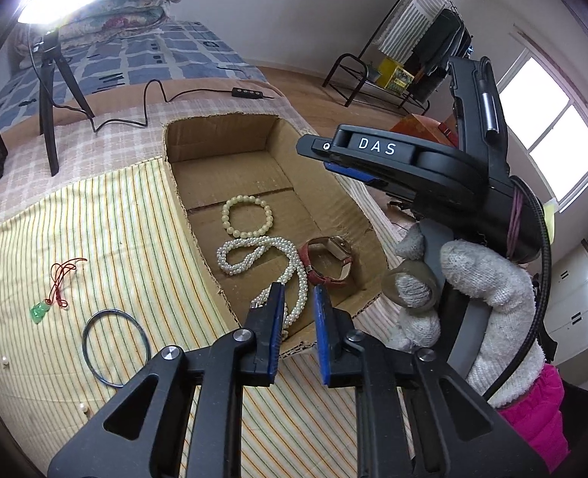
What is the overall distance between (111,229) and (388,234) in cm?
38.0

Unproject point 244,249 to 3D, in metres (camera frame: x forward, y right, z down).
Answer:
(0.235, -0.050, 0.011)

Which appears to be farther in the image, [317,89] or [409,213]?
[317,89]

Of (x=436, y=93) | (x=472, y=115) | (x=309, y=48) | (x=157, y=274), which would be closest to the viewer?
(x=472, y=115)

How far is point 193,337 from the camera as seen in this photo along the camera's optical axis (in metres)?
0.177

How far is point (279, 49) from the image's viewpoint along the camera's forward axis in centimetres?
133.0

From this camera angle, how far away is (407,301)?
0.375 ft

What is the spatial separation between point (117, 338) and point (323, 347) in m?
0.182

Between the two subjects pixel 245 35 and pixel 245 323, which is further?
pixel 245 35

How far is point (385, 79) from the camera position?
155.8cm

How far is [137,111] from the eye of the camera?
0.917 ft

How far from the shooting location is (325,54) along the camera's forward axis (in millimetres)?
1522

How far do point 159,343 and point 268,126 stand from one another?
0.292m

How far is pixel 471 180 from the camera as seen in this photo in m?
0.074

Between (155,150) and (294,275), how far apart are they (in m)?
0.245

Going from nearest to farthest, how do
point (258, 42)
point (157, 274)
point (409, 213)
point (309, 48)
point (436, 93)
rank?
1. point (157, 274)
2. point (409, 213)
3. point (258, 42)
4. point (309, 48)
5. point (436, 93)

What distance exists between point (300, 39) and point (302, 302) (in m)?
1.905

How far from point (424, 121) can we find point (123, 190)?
1.744 m

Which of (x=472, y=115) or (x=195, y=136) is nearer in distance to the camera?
(x=472, y=115)

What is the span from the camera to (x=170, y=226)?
21.9 centimetres

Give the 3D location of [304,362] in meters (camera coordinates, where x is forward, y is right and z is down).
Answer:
(0.205, 0.010, 0.120)

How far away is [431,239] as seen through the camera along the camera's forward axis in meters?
0.119

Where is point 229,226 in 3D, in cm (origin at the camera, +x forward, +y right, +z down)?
(23.9, -6.8, -1.3)
